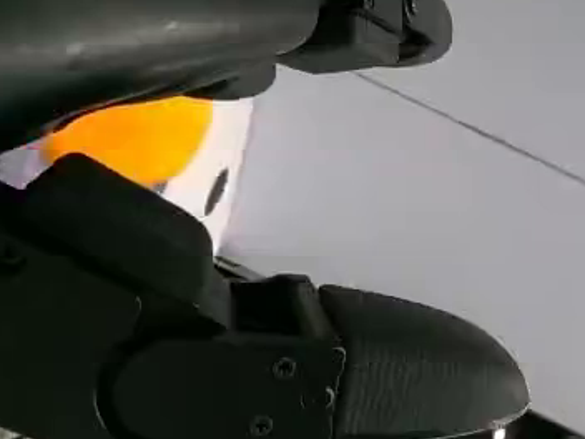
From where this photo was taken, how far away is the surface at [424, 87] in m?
About 0.584 metres
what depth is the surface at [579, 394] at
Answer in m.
About 0.712 metres
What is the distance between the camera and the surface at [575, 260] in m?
About 0.622 metres
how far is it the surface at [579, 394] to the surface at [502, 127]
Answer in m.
About 0.336 metres
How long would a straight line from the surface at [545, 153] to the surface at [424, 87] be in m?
About 0.124 metres
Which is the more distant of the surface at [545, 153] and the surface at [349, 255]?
The surface at [349, 255]
